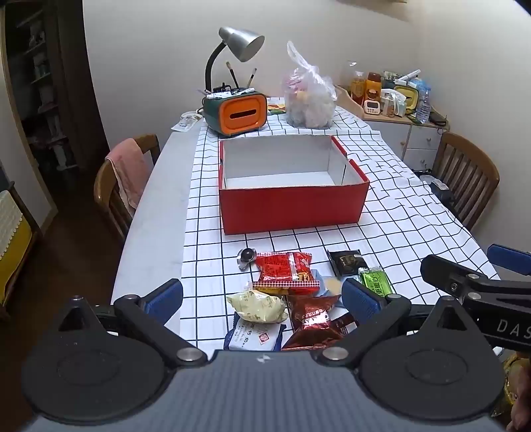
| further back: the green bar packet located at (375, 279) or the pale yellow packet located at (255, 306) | the green bar packet |
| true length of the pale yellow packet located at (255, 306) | 7 cm |
